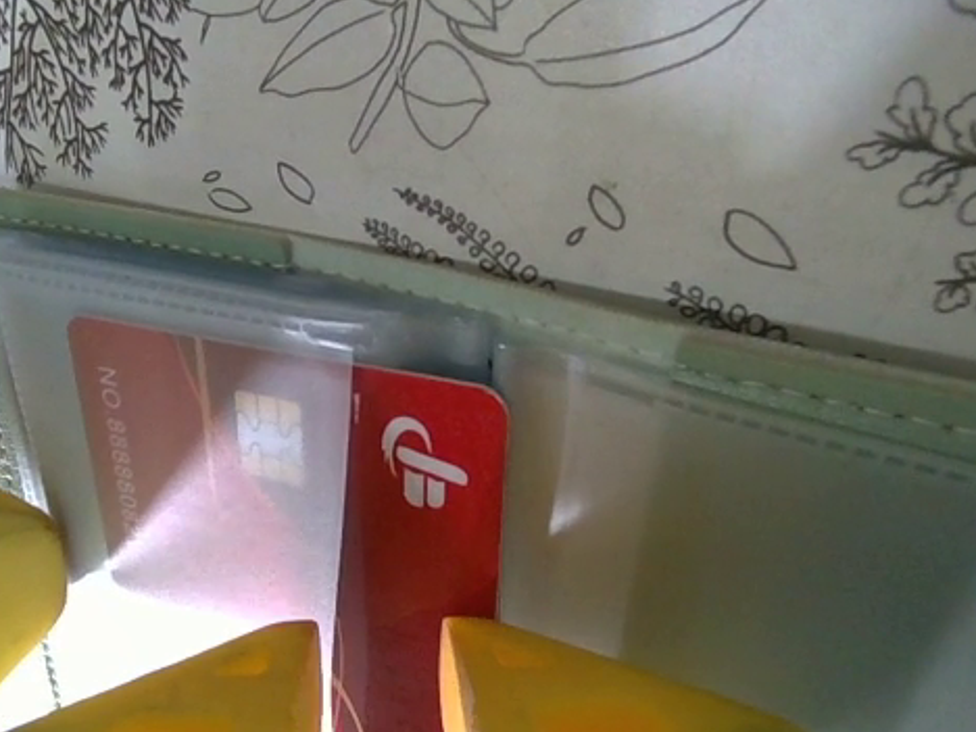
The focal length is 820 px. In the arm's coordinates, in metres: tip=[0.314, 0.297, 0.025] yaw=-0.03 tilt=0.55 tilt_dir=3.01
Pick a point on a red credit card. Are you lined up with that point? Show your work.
Red credit card: pixel (420, 474)
Going straight down, the gripper lands at: (400, 639)
Error right in the picture ≈ 0.002 m
Error up in the picture ≈ 0.023 m
Picture right, in the arm's axes = (cos(yaw), sin(yaw)) = (cos(-0.03), sin(-0.03)) = (1.000, -0.030)
Picture up, in the arm's axes = (-sin(yaw), cos(yaw)) = (0.030, 1.000)
Move = error right · picture right + error up · picture up = 0.002 · (1.000, -0.030) + 0.023 · (0.030, 1.000) = (0.003, 0.023) m
New position = tip + move = (0.314, 0.297) + (0.003, 0.023) = (0.317, 0.320) m
Distance to move = √(0.003² + 0.023²) = 0.023 m
Lined up (within 0.02 m)? 0.023 ≥ 0.02, so no
